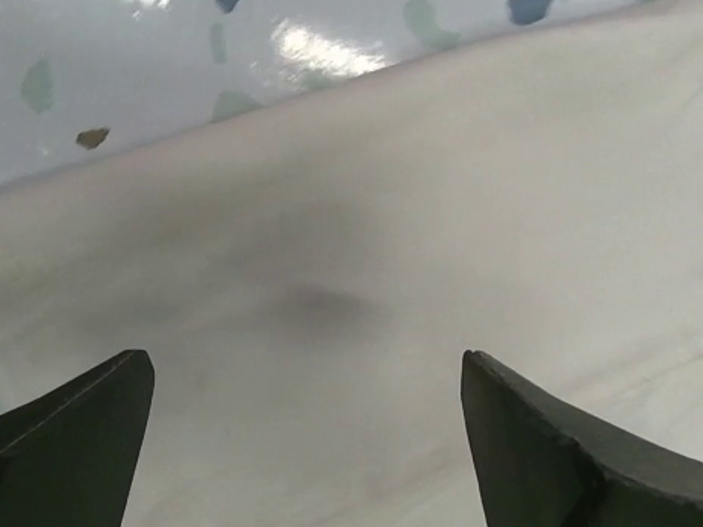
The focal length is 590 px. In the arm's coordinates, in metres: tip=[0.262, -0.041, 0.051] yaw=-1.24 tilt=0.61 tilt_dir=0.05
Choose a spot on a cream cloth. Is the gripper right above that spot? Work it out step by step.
Cream cloth: pixel (574, 202)
Spot straight below the gripper: (285, 309)
Offset right in the image: about 0.098 m
Offset up in the image: about 0.032 m
Image right, in the arm's axes = (cos(yaw), sin(yaw)) = (cos(-1.24), sin(-1.24)) = (0.325, -0.946)
Image up, in the arm's axes = (-sin(yaw), cos(yaw)) = (0.946, 0.325)
Move = offset right * image right + offset up * image up = 0.098 * (0.325, -0.946) + 0.032 * (0.946, 0.325) = (0.062, -0.082) m
Goal = tip + move = (0.262, -0.041) + (0.062, -0.082) = (0.324, -0.123) m
Length of the move = sqrt(0.062^2 + (-0.082)^2) = 0.103 m
Lined up (within 0.02 m)? 0.103 >= 0.02, so no
